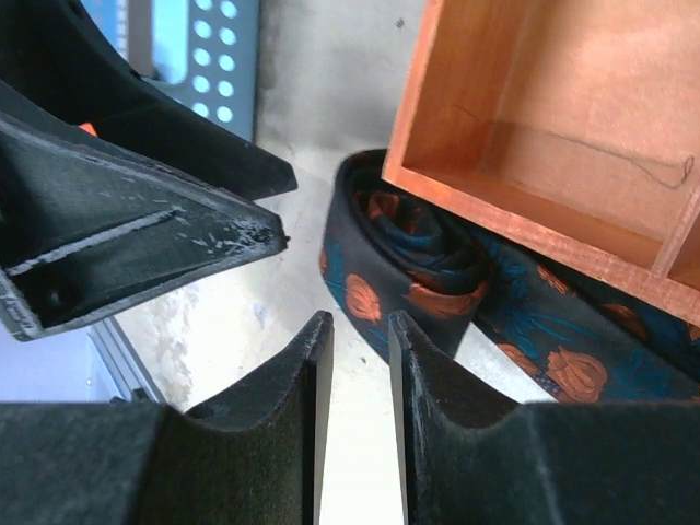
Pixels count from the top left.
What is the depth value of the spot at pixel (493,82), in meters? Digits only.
0.168
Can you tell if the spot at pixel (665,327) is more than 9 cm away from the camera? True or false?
true
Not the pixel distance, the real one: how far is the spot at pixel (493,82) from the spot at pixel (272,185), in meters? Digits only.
0.103
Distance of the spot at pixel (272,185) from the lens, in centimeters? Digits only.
21.6
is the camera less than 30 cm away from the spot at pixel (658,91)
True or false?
true
